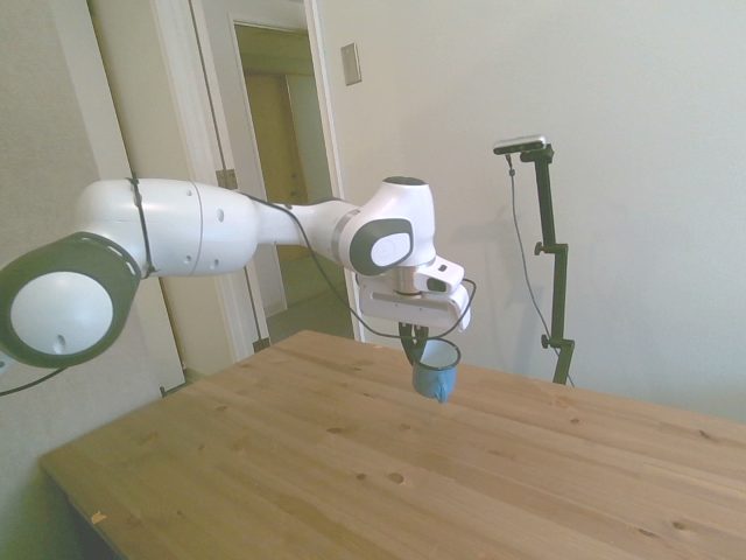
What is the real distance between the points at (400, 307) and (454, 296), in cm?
10.7
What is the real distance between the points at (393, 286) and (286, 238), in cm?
19.1
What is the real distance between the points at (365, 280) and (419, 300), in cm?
10.2
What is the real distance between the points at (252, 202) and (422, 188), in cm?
26.6
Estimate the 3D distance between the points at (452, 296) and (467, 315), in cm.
5.2
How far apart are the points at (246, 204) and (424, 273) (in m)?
0.31
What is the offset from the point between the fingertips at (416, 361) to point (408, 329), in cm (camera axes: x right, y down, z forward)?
-1.8, -6.3, -3.9
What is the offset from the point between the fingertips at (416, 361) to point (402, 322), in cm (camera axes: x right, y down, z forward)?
-2.9, -7.5, -4.0
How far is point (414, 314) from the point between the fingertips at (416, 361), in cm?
11.6
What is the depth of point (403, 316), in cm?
79.9
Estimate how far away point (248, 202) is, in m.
0.52
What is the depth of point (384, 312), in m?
0.81
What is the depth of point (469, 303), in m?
0.76
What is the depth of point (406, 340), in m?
0.83
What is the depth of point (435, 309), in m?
0.76
